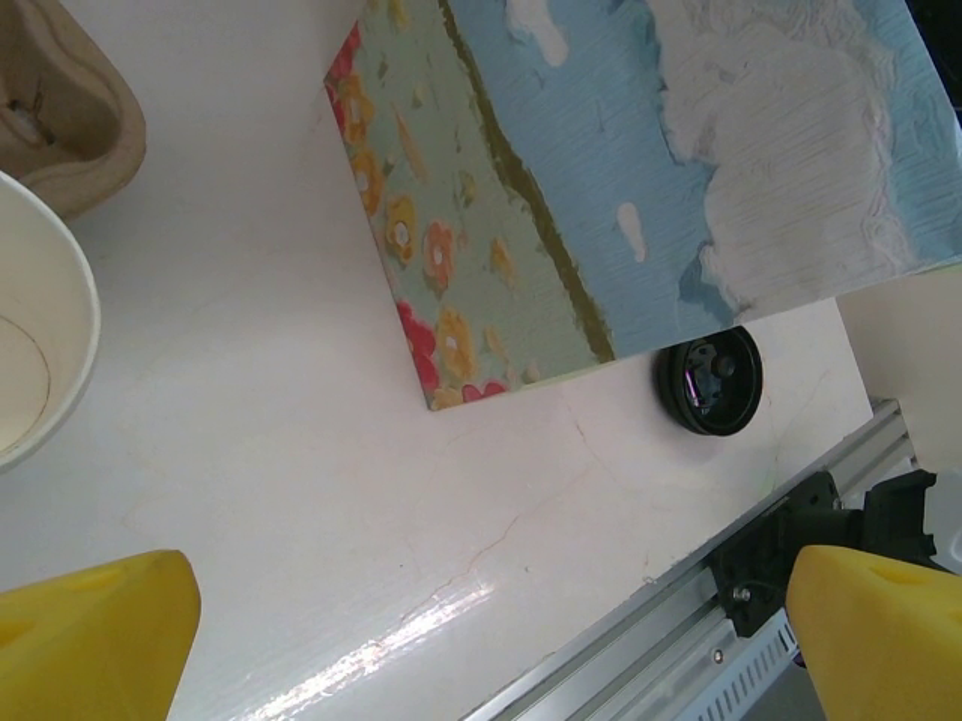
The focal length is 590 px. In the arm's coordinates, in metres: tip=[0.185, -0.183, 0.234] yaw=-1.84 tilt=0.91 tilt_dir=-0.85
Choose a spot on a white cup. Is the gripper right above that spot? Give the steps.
White cup: at (48, 292)
Where the gripper would land: (217, 547)
Gap right in the image ≈ -0.073 m
Gap up in the image ≈ 0.079 m
Image right, in the arm's axes = (cos(yaw), sin(yaw)) = (cos(-1.84), sin(-1.84)) = (-0.266, -0.964)
Image up, in the arm's axes = (-sin(yaw), cos(yaw)) = (0.964, -0.266)
Move = gap right × image right + gap up × image up = -0.073 × (-0.266, -0.964) + 0.079 × (0.964, -0.266) = (0.096, 0.049) m
Goal = tip + move = (0.185, -0.183) + (0.096, 0.049) = (0.281, -0.134) m
Distance to move = √(0.096² + 0.049²) = 0.108 m
Lined up (within 0.02 m)? 0.108 ≥ 0.02, so no
